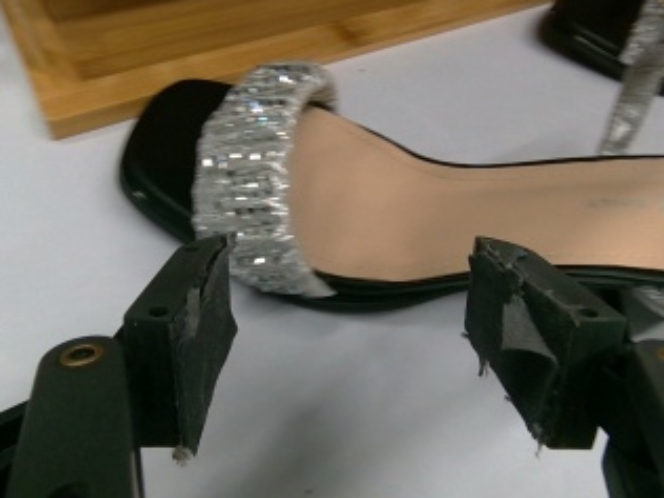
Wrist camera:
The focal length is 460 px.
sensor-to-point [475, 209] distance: 163 millimetres
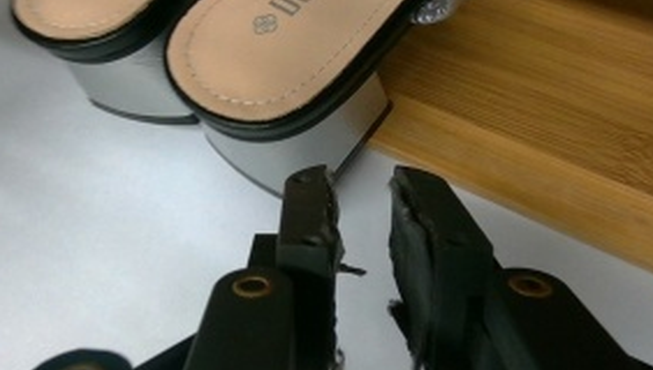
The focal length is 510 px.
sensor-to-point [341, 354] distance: 166 millimetres
